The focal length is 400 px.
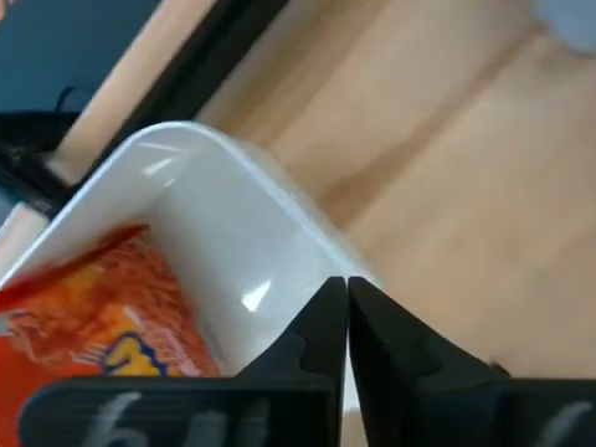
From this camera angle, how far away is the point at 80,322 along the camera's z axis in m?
0.17

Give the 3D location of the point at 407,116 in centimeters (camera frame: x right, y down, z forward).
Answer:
(5.2, -5.1, 19.0)

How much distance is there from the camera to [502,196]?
0.20 m

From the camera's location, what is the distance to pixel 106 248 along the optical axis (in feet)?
0.61

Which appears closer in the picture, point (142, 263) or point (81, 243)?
point (81, 243)

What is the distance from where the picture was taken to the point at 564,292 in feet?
0.67

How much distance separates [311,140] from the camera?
197mm

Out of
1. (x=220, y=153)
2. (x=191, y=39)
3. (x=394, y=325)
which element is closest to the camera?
(x=394, y=325)

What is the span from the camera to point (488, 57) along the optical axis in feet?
0.59

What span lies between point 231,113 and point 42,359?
13.0 cm

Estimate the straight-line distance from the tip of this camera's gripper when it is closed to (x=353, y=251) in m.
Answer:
0.10

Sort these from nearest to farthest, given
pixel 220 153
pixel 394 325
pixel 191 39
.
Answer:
1. pixel 394 325
2. pixel 191 39
3. pixel 220 153

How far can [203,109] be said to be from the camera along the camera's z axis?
20.0cm

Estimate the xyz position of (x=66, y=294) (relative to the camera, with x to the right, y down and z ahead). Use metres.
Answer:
(-0.094, 0.029, 0.166)

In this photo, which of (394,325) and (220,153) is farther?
(220,153)

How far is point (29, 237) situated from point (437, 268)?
22.3 cm

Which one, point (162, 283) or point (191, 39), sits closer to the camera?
point (191, 39)

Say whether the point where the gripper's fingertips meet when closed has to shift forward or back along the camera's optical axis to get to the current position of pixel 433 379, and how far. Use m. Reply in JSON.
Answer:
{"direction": "back", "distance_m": 0.053}

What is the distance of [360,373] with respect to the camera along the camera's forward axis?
8.7 cm

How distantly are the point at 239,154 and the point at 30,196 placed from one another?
9.7 centimetres

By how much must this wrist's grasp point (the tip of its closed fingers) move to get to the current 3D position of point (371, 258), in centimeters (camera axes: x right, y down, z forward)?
(2.4, -0.2, 10.0)

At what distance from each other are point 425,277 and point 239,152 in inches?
4.50

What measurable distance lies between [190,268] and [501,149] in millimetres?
167

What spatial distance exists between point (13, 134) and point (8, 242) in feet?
0.21

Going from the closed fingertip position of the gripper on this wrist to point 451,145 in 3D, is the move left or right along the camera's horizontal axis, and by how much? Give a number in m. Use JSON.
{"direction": "right", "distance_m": 0.060}

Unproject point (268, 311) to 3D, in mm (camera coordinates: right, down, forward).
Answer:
(-15, 47, 217)

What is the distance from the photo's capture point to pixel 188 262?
0.702ft
